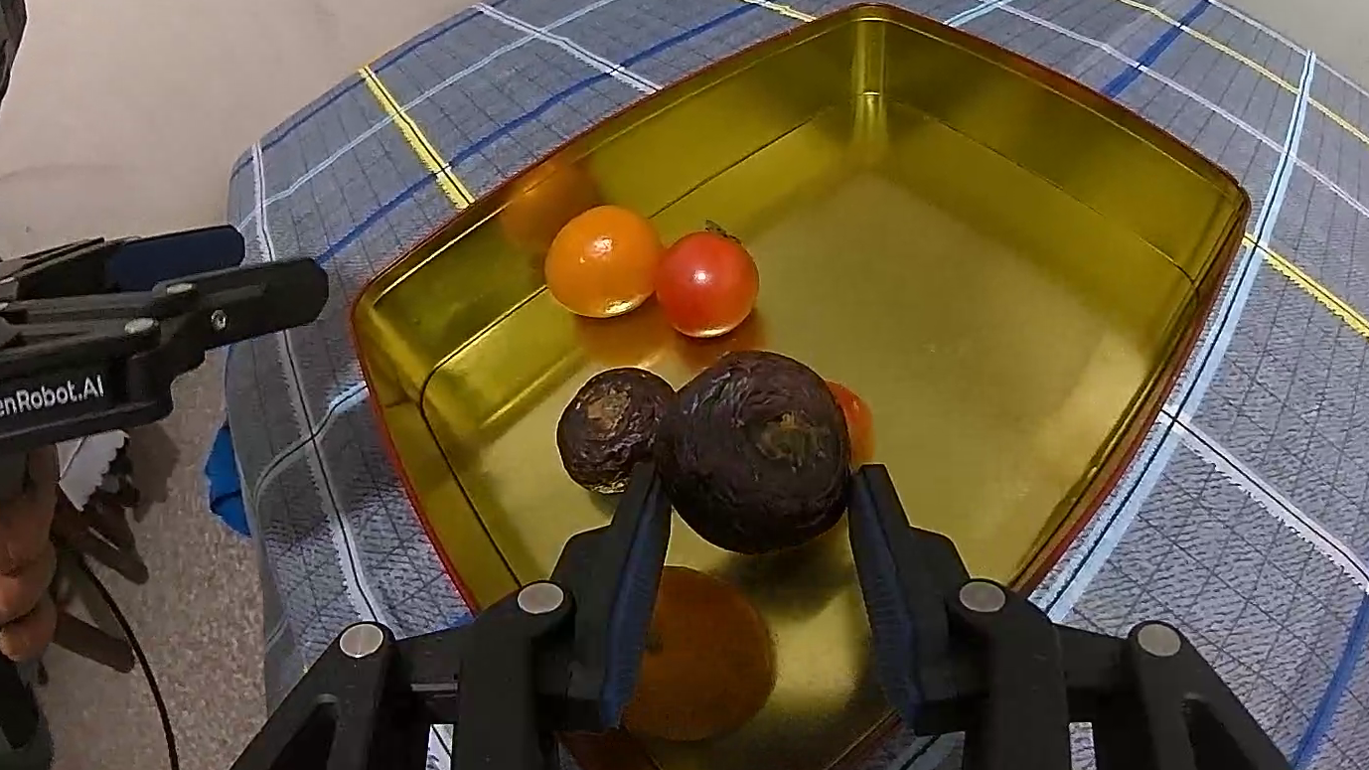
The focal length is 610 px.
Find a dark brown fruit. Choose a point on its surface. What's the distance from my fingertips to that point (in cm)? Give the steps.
Where the fingertips would meet: at (760, 492), depth ≈ 12.9 cm
Dark brown fruit: at (751, 446), depth ≈ 10.5 cm
Forward = object depth - fingertip depth = 10.5 - 12.9 = -2.4 cm
Right of the fingertips ≈ -0.2 cm
Down from the fingertips ≈ -1.5 cm
Distance = √(forward² + right² + down²) = √((-2.4)² + (-0.2)² + (-1.5)²) = 2.8 cm
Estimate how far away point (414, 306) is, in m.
0.171
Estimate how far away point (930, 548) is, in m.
0.087
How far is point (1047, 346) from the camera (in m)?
0.177
